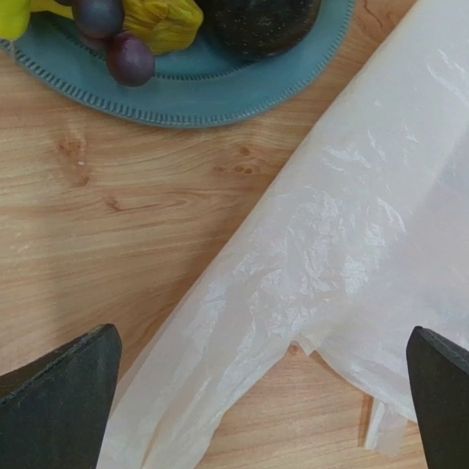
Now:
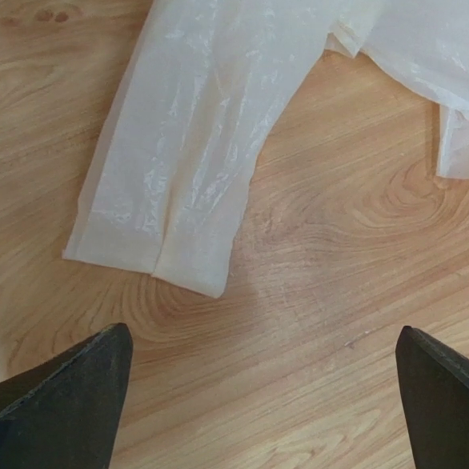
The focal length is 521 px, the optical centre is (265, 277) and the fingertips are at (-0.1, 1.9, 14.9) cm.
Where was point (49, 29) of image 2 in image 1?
[240, 176]
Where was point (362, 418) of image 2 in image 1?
out of view
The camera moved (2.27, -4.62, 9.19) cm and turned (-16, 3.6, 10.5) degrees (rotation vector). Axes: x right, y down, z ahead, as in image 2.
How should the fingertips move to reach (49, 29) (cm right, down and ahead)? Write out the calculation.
Match in image 1: (240, 176)
Lens distortion: small
Without the rotation = (240, 176) rotated by (16, -3.6, -10.5) degrees = (169, 22)
Parallax in x = 169 - 49 = 120 px
Pixels from centre = 169 - 265 = -96 px
Depth = (focal length × move right - pixels from centre × move ahead) / parallax = (521 × 2.27 - (-96) × 9.19) / 120 = (1182.67 - (-882.24)) / 120 = 2064.91 / 120 = 17.2 cm
Right of the camera = (x - centre x) × depth / focal length = (49 - 265) × 17.2 / 521 = -7.1 cm
Down from the camera = (y - centre y) × depth / focal length = (29 - 277) × 17.2 / 521 = -8.2 cm
Offset = (right, down, depth) - fingertips = (-7.1, -8.2, 17.2) - (-0.1, 1.9, 14.9) = (-7.0, -10.1, 2.3) cm
Between the fingers? no
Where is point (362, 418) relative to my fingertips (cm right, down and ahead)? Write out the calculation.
Match in image 1: out of view, so can't triangulate
Estimated depth ≈ 22.7 cm
Right of the camera = (x - centre x) × depth / focal length = (362 - 265) × 22.7 / 521 = 4.2 cm
Down from the camera = (y - centre y) × depth / focal length = (418 - 277) × 22.7 / 521 = 6.1 cm
Offset = (right, down, depth) - fingertips = (4.2, 6.1, 22.7) - (-0.1, 1.9, 14.9) = (4.3, 4.2, 7.8) cm
Between the fingers? no
